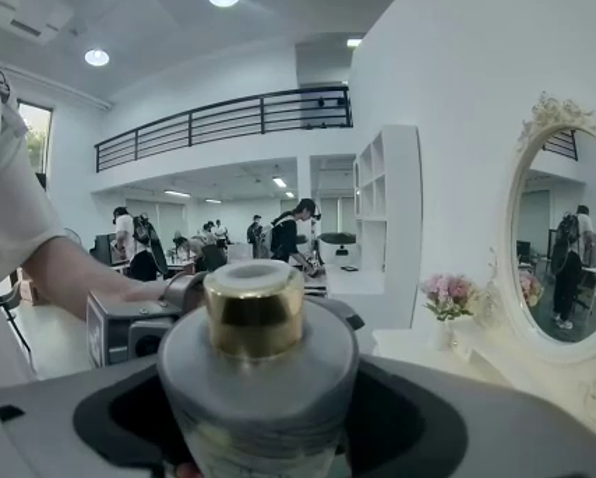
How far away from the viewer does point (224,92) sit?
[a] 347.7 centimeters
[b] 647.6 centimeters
a
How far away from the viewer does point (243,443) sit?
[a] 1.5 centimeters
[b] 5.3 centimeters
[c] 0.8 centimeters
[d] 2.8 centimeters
b
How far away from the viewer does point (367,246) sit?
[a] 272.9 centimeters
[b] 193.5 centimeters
b
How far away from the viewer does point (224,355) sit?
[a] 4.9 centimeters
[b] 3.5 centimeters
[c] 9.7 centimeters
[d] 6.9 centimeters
d
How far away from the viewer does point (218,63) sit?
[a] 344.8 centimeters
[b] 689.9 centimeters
a
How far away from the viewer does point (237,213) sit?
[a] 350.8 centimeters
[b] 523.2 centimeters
b
